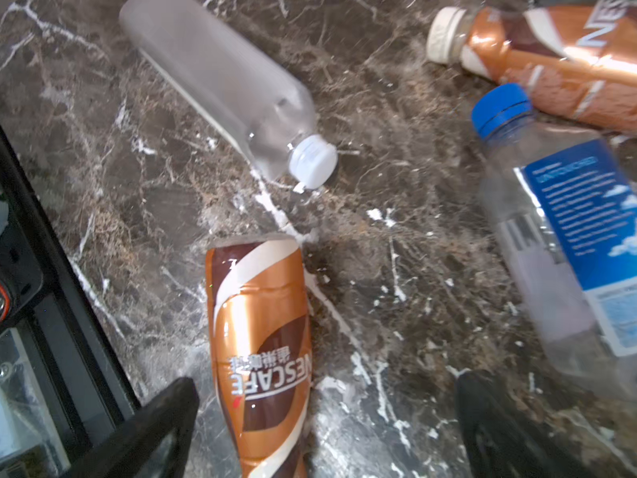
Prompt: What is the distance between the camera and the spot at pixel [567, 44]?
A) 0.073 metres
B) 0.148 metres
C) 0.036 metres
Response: B) 0.148 metres

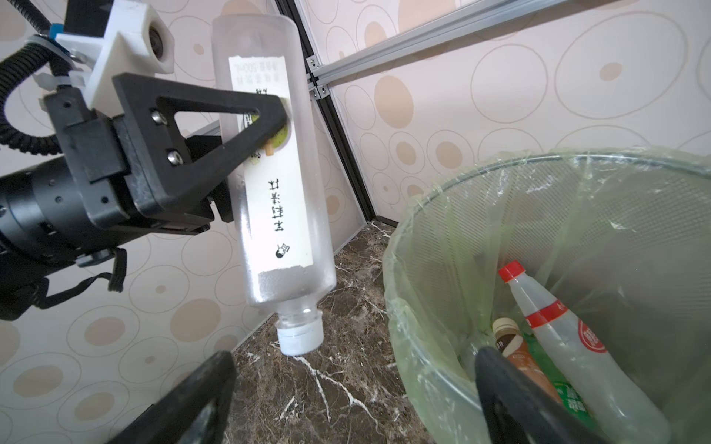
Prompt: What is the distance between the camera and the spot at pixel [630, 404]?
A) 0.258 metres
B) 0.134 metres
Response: A) 0.258 metres

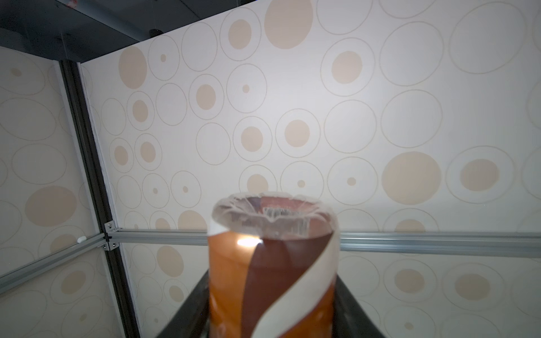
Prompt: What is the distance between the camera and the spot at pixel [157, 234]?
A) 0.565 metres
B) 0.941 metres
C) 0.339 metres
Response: A) 0.565 metres

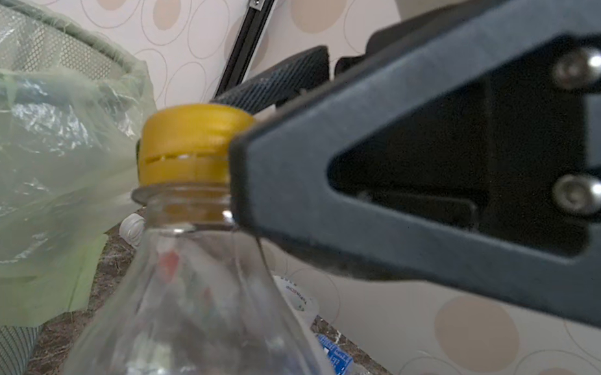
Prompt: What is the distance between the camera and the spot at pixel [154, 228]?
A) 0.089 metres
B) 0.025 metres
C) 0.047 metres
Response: A) 0.089 metres

